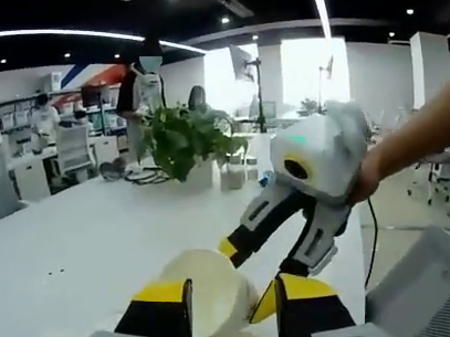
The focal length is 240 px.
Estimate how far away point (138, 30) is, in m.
4.058
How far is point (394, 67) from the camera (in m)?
4.056
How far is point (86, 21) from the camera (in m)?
2.890
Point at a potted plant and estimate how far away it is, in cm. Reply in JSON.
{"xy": [176, 136], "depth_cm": 73.9}
